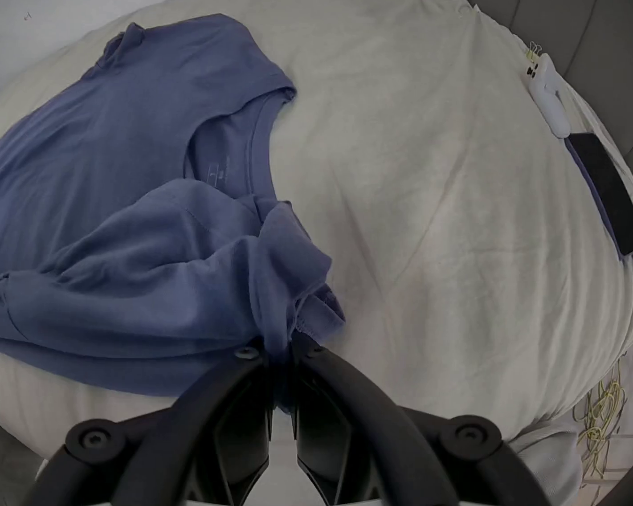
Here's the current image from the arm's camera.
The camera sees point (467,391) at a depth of 11.2 cm.
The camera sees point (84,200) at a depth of 13.8 cm.
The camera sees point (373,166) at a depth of 15.6 cm.
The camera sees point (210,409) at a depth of 5.6 cm.
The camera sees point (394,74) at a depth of 19.6 cm.
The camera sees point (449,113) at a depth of 17.8 cm.
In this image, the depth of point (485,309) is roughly 12.6 cm.
